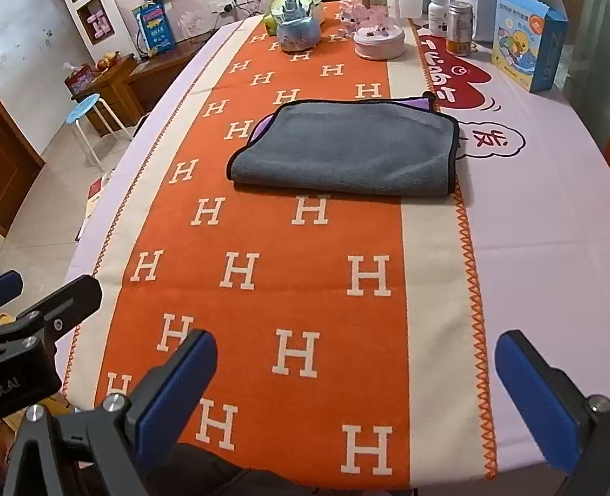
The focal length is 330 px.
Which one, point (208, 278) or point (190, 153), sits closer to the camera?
point (208, 278)

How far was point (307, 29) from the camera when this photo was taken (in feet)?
2.05

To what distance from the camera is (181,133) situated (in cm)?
58.6

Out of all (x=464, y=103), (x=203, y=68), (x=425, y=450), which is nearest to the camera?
(x=425, y=450)

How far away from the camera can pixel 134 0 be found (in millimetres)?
1799

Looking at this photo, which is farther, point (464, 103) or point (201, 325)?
point (464, 103)

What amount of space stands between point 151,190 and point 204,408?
366 mm

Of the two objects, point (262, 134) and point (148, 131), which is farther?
point (148, 131)

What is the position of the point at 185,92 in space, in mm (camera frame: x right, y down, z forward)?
(-299, -363, 692)

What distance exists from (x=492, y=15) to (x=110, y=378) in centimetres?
91.2

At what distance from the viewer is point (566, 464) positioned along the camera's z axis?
0.05 meters

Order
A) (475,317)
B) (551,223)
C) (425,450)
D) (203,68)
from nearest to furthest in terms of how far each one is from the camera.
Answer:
(425,450), (475,317), (551,223), (203,68)

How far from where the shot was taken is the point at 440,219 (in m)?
0.35

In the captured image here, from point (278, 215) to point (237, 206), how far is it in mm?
65

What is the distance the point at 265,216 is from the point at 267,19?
64.9cm

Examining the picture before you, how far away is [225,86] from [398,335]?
62.1 centimetres

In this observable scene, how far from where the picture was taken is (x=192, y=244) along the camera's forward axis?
42.4 cm

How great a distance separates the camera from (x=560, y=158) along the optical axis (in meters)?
0.36

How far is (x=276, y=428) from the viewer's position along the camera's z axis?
0.913ft

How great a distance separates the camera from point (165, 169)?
535mm

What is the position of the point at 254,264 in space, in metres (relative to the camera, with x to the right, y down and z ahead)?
(-0.059, 0.020, 0.381)

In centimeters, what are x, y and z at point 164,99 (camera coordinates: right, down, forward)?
(-36.0, -35.4, 70.5)

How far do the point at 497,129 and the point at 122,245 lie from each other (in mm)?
601
